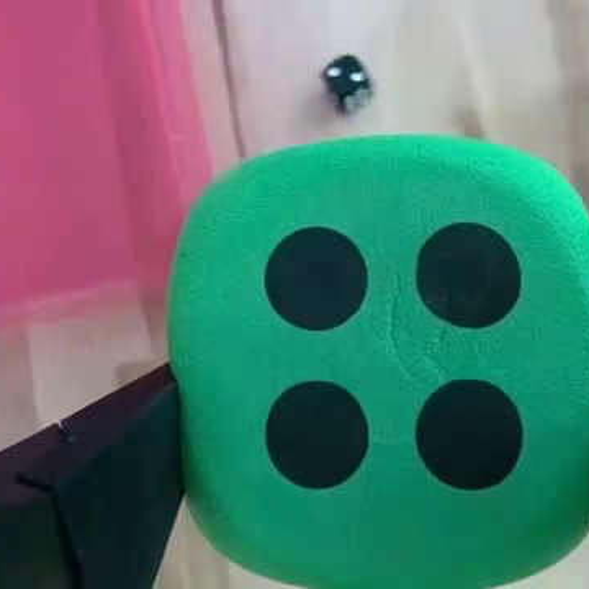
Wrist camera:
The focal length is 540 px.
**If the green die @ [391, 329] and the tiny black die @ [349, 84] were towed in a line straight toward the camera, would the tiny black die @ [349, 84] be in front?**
No.

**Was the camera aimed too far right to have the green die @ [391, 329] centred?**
No.

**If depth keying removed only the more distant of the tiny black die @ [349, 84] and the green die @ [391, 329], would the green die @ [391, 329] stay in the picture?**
Yes.

